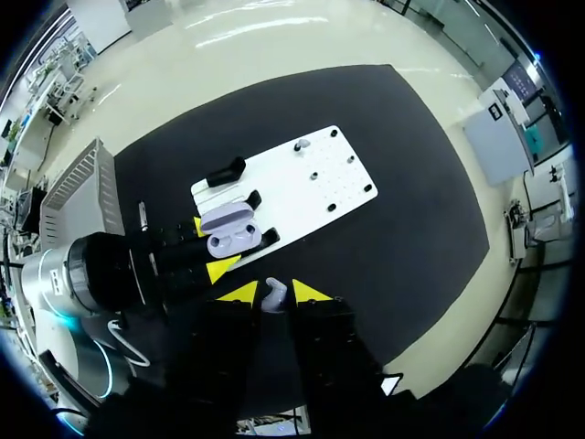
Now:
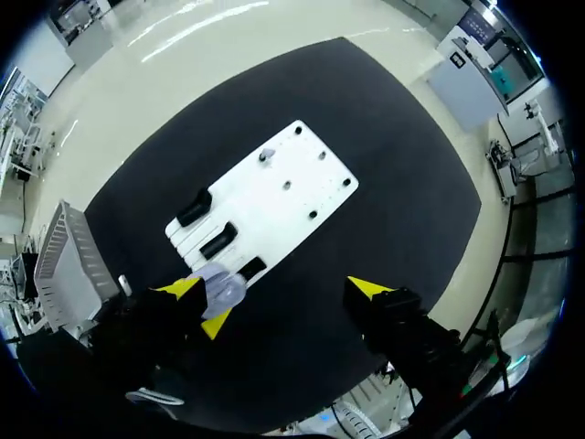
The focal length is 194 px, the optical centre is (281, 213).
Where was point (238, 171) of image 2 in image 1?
[273, 153]
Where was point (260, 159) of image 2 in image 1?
[295, 148]
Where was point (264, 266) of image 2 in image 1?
[277, 239]
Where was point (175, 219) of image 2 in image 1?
[203, 180]
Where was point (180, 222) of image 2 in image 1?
[208, 183]
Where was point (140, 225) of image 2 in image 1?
[167, 178]
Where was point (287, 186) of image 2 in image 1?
[314, 176]
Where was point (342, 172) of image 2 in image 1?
[365, 179]
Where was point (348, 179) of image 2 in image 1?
[369, 186]
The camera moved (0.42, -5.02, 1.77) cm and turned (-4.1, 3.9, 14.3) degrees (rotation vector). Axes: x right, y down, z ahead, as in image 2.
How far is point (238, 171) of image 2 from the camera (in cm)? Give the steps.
Match in image 1: (273, 153)
Lens distortion: small
With the camera's turn undone = (273, 153) rotated by (4.1, -3.9, -14.3) degrees = (243, 143)
Shift in y = 143 - 171 = -28 px
Pixels from centre = 143 - 213 = -70 px
Depth = (focal length * move down - pixels from centre * move ahead) / shift = (194 * (-5.02) - (-70) * 1.77) / (-28) = (-973.88 - (-123.9)) / (-28) = -849.98 / (-28) = 30.4 cm
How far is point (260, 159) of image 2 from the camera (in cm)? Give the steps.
Match in image 1: (295, 148)
Lens distortion: small
With the camera's turn undone = (295, 148) rotated by (4.1, -3.9, -14.3) degrees = (263, 132)
Shift in y = 132 - 159 = -27 px
Pixels from centre = 132 - 213 = -81 px
Depth = (focal length * move down - pixels from centre * move ahead) / shift = (194 * (-5.02) - (-81) * 1.77) / (-27) = (-973.88 - (-143.37)) / (-27) = -830.51 / (-27) = 30.8 cm
